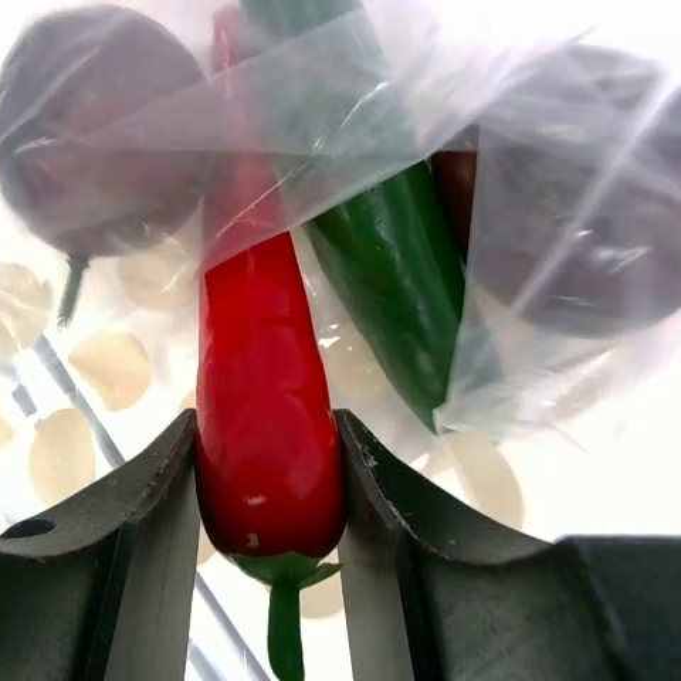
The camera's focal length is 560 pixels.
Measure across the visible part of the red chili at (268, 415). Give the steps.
Actual size ≈ 2.9 cm
Edge pixels: (199, 422), (329, 410)
Size in pixels = √((329 − 199)² + (422 − 410)²) = 131 px
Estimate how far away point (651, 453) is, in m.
0.21
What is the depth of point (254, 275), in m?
0.15
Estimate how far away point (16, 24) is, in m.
0.20
